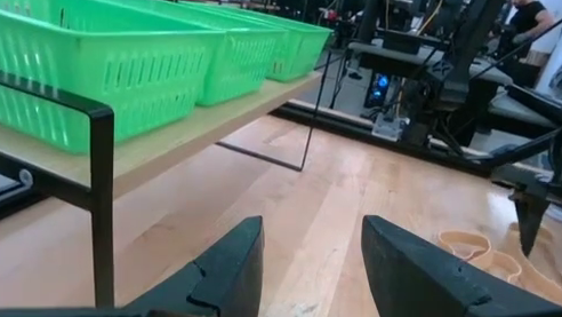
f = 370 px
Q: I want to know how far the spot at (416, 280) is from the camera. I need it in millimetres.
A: ~72 millimetres
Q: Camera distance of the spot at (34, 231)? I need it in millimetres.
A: ~322 millimetres
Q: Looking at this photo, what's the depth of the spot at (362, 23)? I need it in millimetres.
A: ~1203 millimetres
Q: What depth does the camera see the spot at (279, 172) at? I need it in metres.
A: ~0.523 metres
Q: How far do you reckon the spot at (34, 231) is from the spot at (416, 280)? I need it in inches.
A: ~13.8 inches
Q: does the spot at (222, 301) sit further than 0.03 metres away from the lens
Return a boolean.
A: true
